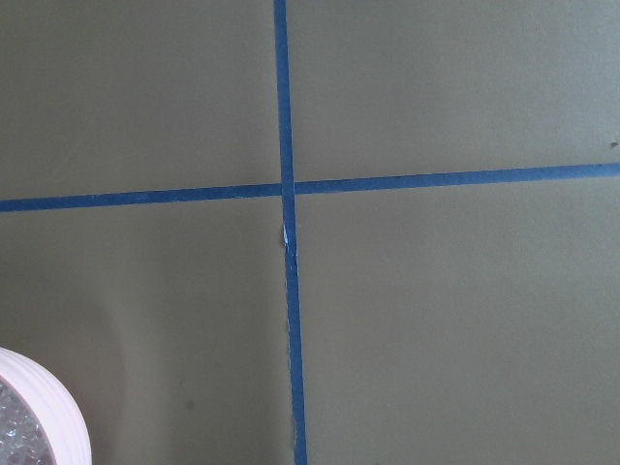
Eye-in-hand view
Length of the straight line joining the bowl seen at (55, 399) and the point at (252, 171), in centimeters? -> About 21 centimeters apart.
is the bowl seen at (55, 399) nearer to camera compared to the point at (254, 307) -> Yes
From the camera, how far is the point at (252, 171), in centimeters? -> It's roughly 37 centimeters from the lens.
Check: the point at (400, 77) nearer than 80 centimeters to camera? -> Yes
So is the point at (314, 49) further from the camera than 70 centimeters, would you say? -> No
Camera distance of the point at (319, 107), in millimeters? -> About 366 millimeters.
